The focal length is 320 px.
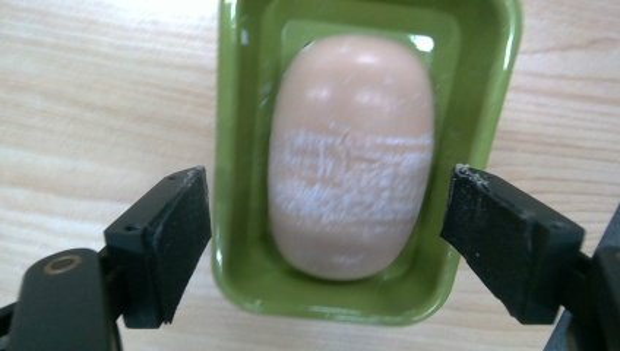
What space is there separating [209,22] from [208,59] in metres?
0.01

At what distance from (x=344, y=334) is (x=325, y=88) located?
13.2cm

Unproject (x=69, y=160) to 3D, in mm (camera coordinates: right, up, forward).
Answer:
(-110, 7, 145)

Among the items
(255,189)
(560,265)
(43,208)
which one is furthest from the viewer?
(43,208)

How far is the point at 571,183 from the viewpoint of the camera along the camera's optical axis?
14.6 centimetres

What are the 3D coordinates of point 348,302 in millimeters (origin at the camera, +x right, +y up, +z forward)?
(16, -50, 126)

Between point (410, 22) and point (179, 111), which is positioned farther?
point (179, 111)

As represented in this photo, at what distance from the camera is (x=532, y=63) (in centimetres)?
13.2

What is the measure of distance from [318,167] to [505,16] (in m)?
0.07

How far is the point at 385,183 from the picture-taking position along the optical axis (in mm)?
107

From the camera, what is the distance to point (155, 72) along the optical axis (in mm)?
133

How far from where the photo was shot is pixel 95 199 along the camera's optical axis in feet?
0.49

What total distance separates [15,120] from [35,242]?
60mm

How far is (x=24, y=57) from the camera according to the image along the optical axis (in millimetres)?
133

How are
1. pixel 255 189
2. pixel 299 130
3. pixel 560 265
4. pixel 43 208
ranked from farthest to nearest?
pixel 43 208
pixel 255 189
pixel 299 130
pixel 560 265

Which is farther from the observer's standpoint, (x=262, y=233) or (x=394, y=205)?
(x=262, y=233)

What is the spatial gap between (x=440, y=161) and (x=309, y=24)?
73 mm

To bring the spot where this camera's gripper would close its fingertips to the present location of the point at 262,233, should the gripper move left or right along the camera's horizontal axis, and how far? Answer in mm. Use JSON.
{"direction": "left", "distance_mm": 28}

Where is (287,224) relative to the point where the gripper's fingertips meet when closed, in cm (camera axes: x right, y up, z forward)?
(-1.7, -0.9, 0.2)

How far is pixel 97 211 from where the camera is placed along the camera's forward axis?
0.15 meters

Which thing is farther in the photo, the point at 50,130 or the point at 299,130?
the point at 50,130

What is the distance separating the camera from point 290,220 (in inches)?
4.47

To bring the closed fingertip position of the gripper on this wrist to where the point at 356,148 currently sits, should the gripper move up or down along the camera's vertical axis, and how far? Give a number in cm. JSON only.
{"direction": "up", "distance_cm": 1.7}

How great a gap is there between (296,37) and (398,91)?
1.89 inches

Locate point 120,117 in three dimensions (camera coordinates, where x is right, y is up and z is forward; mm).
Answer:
(-83, 26, 139)

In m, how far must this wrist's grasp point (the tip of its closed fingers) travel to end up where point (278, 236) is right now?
0.03

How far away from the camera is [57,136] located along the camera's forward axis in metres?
0.14
